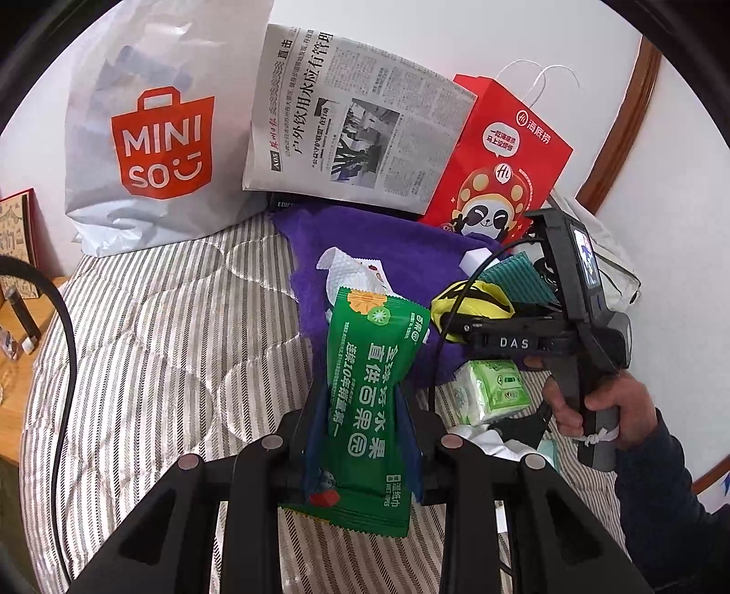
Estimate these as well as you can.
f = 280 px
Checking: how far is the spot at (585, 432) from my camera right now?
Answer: Around 6.5 inches
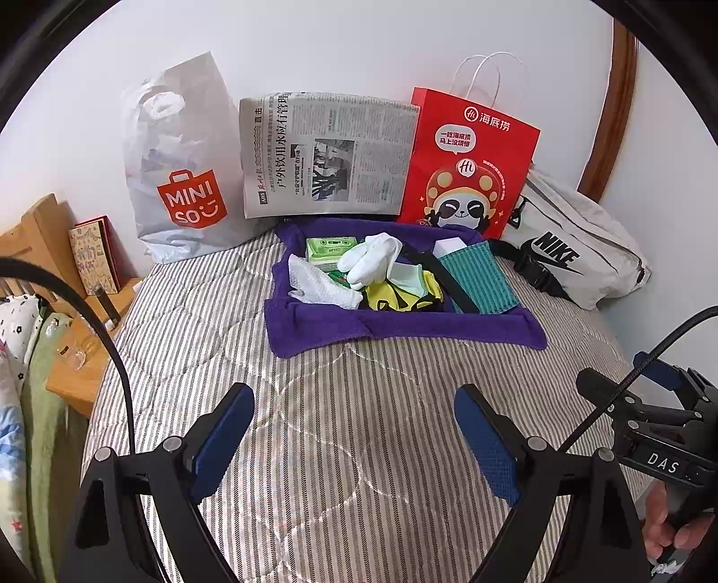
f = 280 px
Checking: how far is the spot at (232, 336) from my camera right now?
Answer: Around 12.3 inches
